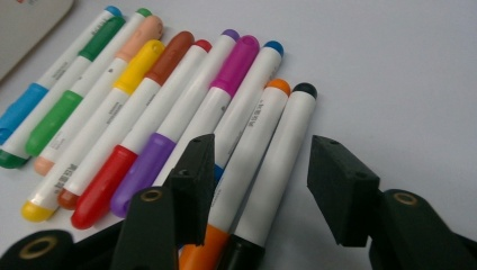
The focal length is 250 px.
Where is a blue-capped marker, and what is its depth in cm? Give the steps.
Pixel: (248, 96)
Opposite edges: (231, 102), (251, 113)
Size in pixels = √((251 - 231)² + (113 - 102)²) = 23 px
Real size ≈ 1.3 cm
Depth = focal length · real size / size in pixels = 250 · 1.3 / 23 = 14.1 cm
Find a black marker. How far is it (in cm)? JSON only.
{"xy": [273, 169], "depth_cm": 12.3}
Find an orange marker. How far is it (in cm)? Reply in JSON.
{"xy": [242, 173], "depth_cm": 12.6}
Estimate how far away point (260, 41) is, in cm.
17.9
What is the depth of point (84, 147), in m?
0.150
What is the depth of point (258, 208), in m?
0.115
